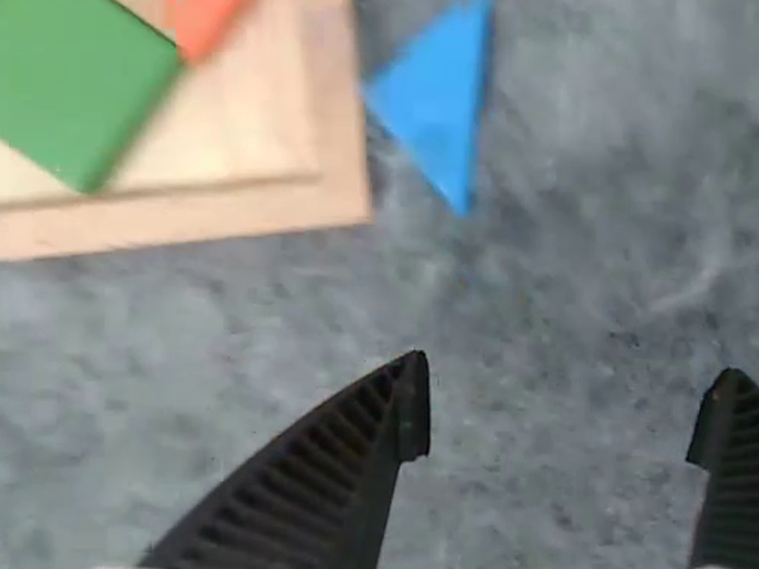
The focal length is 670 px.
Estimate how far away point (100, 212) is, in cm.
14.3
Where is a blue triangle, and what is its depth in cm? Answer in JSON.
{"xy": [439, 99], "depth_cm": 14.2}
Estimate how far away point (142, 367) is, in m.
0.152
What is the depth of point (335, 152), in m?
0.145
